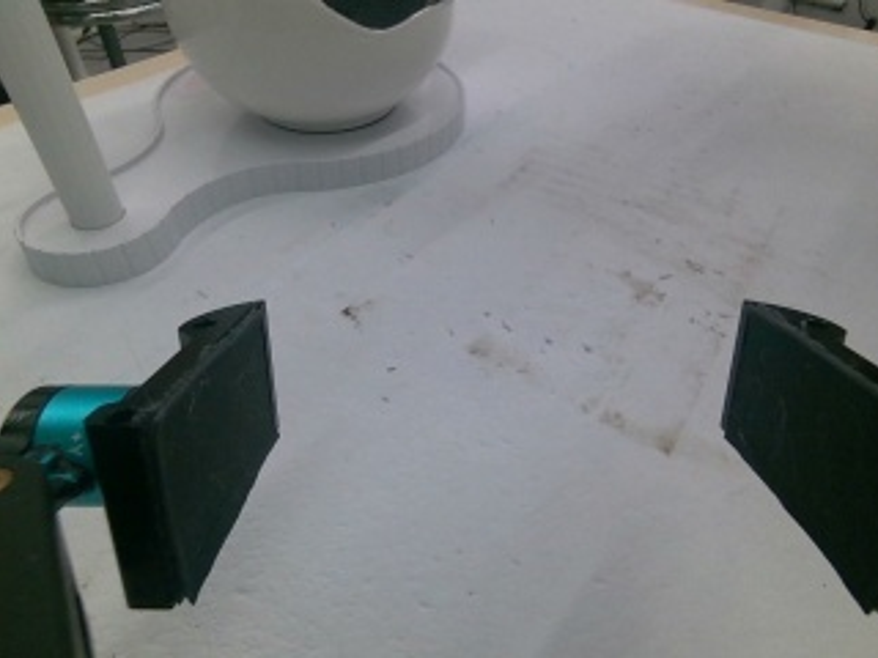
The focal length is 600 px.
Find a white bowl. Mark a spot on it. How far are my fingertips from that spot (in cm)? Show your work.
Where the fingertips would meet: at (498, 368), depth ≈ 11.4 cm
White bowl: at (319, 72), depth ≈ 25.6 cm
Ahead = object depth − fingertip depth = 25.6 − 11.4 = 14.2 cm
Right of the fingertips ≈ -6.5 cm
Down from the fingertips ≈ -11.8 cm
Distance = √(ahead² + right² + down²) = √(14.2² + (-6.5)² + (-11.8)²) = 19.6 cm
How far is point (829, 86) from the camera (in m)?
0.41
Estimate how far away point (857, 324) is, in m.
0.23
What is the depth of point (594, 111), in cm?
35.9
